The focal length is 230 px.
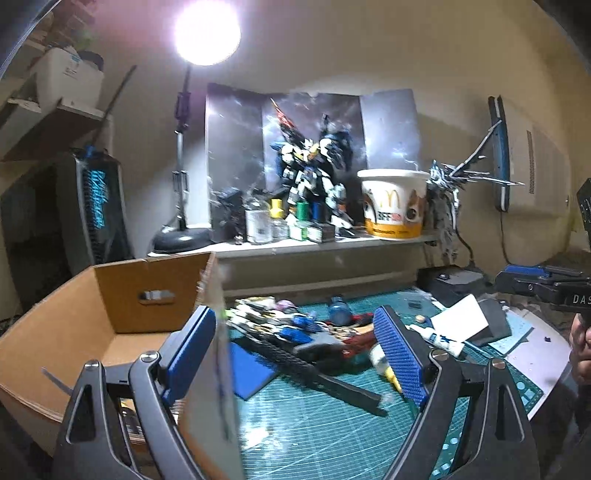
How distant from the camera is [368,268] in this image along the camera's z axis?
58.8 centimetres

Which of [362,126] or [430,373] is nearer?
[430,373]

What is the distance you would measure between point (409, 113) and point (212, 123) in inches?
19.68

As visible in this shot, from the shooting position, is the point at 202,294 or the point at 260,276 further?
the point at 260,276

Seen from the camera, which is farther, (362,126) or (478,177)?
(362,126)

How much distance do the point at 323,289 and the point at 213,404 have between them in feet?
1.387

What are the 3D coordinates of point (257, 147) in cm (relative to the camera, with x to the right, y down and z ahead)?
(-9.5, -25.1, 53.2)

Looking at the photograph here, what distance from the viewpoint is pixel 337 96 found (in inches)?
21.33

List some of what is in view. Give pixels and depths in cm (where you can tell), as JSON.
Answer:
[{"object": "open cardboard box", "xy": [74, 332]}, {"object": "green cutting mat", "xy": [313, 424], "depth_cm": 20.7}, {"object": "shelf", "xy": [313, 246], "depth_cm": 45.4}, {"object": "white card", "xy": [459, 319], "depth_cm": 32.4}, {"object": "robot model", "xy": [313, 174], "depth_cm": 46.4}, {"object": "white tube", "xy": [438, 338], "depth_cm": 29.5}]

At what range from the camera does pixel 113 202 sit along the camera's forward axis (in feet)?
1.321

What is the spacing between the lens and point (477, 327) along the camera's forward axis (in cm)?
28.4

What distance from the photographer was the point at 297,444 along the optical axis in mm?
180

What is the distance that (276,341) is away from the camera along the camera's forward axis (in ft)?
1.026

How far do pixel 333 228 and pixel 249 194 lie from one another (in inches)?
7.36

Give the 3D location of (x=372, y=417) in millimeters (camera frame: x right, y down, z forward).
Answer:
(93, 202, 205)

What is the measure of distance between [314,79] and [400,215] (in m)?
0.456

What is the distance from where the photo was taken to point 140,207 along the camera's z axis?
0.539 metres

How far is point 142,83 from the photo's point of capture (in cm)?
42.3
